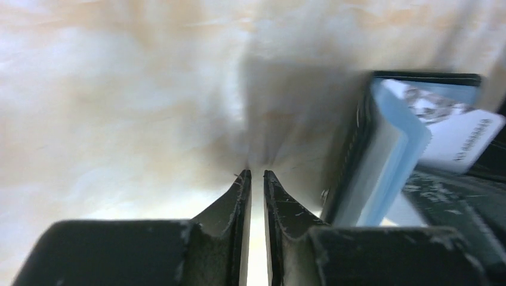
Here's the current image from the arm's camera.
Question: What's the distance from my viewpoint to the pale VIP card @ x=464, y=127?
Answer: 0.117 metres.

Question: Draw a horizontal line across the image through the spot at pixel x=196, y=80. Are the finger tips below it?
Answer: Yes.

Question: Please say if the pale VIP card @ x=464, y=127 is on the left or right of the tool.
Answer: Right.

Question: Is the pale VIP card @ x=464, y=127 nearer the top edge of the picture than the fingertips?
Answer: Yes.

